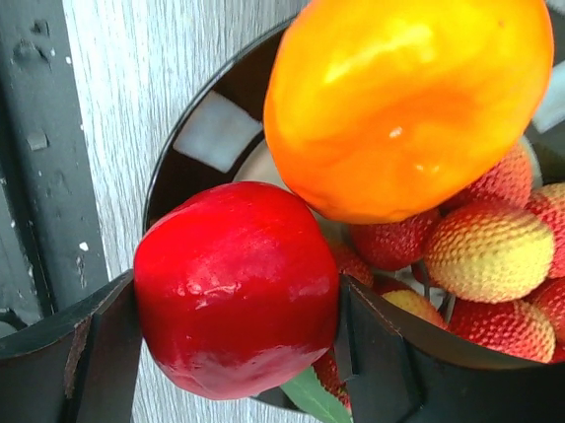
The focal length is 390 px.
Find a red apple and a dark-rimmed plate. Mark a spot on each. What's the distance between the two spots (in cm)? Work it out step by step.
Red apple: at (235, 286), depth ~ 11.0 cm
Dark-rimmed plate: at (191, 118), depth ~ 14.6 cm
Offset across the image ~ 6.1 cm
Depth offset = 14.6 - 11.0 = 3.6 cm
Straight-line distance = sqrt(offset across the image**2 + depth offset**2) = sqrt(6.1**2 + 3.6**2) = 7.1 cm
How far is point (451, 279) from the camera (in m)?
0.13
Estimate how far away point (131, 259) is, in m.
0.21
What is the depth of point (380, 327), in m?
0.10
